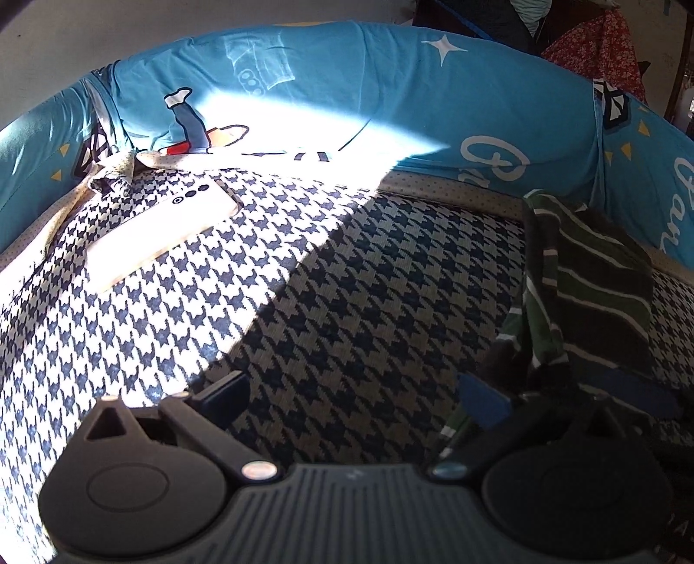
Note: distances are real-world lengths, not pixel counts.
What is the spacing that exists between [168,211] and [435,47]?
0.330 m

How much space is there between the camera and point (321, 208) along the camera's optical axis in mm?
302

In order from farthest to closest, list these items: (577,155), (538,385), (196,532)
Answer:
(577,155), (538,385), (196,532)

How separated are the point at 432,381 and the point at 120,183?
0.442m

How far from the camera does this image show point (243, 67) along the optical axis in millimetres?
302

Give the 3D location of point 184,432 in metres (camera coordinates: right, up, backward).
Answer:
(-0.045, -0.035, -0.072)

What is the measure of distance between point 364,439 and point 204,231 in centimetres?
23.2

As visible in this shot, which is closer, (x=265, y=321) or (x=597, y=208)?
(x=265, y=321)

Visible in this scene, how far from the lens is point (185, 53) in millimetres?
293

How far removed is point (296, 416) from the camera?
0.619ft

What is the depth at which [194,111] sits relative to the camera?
1.122 ft

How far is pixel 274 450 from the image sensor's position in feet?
0.572

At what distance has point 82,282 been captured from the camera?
9.19 inches

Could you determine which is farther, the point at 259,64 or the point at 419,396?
the point at 259,64

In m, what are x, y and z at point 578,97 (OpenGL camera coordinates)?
(0.249, 0.224, -0.240)

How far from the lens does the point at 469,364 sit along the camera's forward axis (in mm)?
212

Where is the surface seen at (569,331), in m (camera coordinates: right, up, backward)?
(0.164, -0.025, -0.207)

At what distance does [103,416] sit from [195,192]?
0.295 metres

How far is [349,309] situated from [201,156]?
0.297 metres

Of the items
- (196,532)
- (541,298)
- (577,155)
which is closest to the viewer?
(196,532)

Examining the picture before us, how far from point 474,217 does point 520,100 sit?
0.148 m

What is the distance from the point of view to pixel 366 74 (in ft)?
0.943

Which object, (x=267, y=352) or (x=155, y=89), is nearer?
(x=267, y=352)
